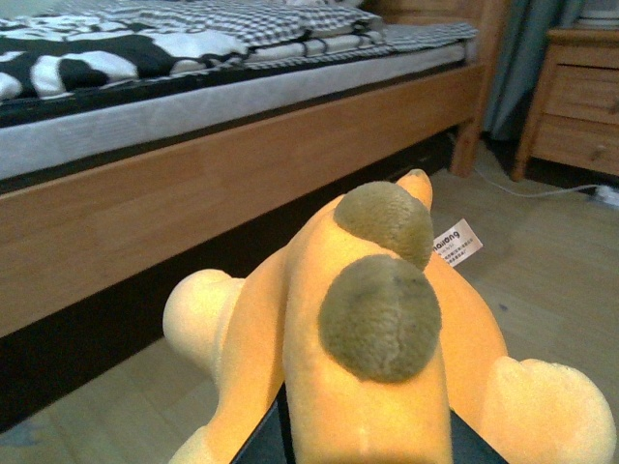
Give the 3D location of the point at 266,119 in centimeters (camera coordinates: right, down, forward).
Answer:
(-7.6, -20.7, 68.4)

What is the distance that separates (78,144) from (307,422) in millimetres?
529

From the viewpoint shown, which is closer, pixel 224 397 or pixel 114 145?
pixel 224 397

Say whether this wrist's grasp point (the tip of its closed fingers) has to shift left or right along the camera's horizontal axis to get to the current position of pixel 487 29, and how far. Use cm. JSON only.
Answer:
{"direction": "right", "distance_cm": 59.8}

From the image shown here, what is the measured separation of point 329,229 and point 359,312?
0.078ft

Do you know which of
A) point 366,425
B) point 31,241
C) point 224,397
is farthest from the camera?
point 31,241

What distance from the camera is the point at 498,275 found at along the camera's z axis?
1.056 metres

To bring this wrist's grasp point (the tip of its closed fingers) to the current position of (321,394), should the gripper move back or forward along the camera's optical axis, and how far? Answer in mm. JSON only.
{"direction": "back", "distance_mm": 41}

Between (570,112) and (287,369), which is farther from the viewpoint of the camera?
(570,112)

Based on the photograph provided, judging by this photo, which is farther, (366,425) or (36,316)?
(36,316)

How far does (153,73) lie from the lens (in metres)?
0.542

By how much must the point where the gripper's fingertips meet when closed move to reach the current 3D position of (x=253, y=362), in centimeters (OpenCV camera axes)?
(-2.4, 1.5, 1.4)

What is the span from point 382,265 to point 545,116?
5.940 feet

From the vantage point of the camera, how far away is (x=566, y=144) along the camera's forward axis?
1524mm

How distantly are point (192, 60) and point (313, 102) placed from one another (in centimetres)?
25.6

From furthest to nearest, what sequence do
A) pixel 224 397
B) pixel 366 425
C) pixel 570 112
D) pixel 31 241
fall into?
pixel 570 112, pixel 31 241, pixel 224 397, pixel 366 425

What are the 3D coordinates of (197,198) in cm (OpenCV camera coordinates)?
(-17.9, -5.9, 61.6)

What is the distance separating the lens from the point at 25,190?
44.7 cm

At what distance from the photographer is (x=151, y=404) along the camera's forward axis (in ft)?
2.241

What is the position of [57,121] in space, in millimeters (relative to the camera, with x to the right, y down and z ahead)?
(-301, -137, 455)

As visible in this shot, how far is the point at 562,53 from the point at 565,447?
1.726 meters

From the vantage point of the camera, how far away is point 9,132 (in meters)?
0.426

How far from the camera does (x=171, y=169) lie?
56.8 cm

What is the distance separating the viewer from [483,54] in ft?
4.360

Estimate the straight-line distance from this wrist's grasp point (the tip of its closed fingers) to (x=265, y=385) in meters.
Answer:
0.030

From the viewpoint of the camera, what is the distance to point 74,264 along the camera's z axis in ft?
1.708

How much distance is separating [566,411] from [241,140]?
0.587m
